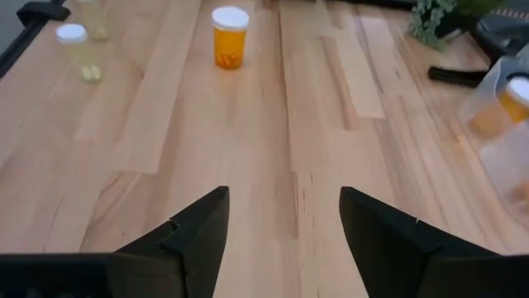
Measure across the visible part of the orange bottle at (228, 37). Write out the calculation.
True span ≈ 4.0 cm
Edge pixels: (213, 37), (245, 37)
Span in pixels = 245 - 213 = 32 px
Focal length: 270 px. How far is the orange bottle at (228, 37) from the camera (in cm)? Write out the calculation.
Distance from the camera = focal length · true span / span in pixels = 270 · 4.0 / 32 = 33.8 cm
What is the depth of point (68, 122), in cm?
28.3
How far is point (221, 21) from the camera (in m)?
0.315
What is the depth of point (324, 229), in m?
0.257
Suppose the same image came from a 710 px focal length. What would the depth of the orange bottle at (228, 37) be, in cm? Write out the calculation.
Distance from the camera = focal length · true span / span in pixels = 710 · 4.0 / 32 = 88.8 cm
